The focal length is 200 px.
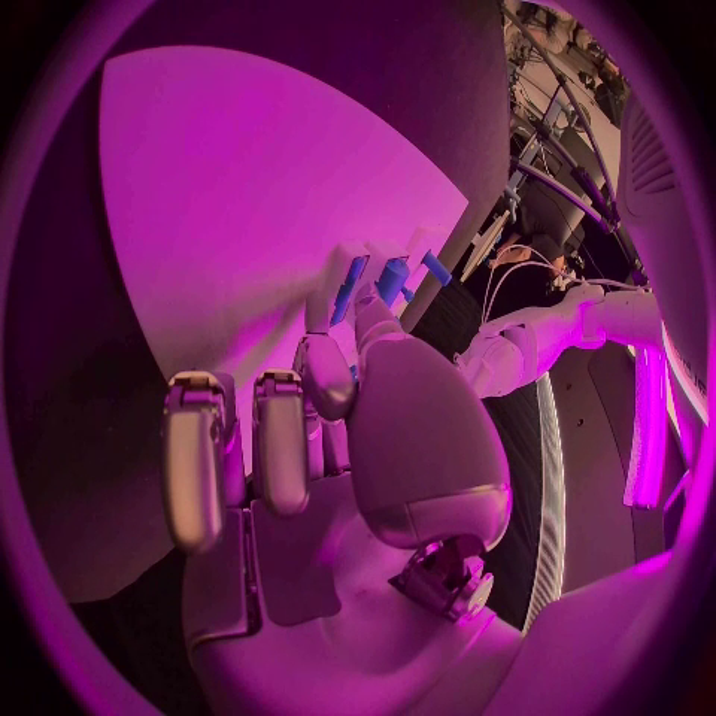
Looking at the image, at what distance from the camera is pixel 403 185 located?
12.2 cm

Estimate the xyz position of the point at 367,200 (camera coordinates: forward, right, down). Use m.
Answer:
(0.109, 0.010, -0.077)

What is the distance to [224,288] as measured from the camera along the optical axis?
77mm

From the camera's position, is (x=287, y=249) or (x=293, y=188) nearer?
(x=293, y=188)

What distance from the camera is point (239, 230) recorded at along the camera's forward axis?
6.6 cm

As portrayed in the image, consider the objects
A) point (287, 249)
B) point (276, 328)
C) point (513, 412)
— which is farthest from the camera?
point (513, 412)

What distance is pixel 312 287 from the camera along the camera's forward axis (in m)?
0.127

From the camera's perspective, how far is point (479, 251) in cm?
131.6

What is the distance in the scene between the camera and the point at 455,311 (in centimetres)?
183.1

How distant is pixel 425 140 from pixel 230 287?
14.7 centimetres

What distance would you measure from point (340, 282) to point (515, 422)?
2227 mm

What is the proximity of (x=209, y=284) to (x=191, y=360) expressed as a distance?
0.120ft

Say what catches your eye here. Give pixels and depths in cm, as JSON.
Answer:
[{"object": "bar", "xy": [352, 288], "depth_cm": 13.8}]

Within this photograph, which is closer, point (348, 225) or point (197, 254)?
point (197, 254)

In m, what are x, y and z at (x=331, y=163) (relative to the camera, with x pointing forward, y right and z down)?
(0.075, -0.009, -0.071)

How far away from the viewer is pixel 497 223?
1102mm

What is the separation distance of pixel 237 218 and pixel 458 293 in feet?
7.851

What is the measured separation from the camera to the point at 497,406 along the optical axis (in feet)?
4.918
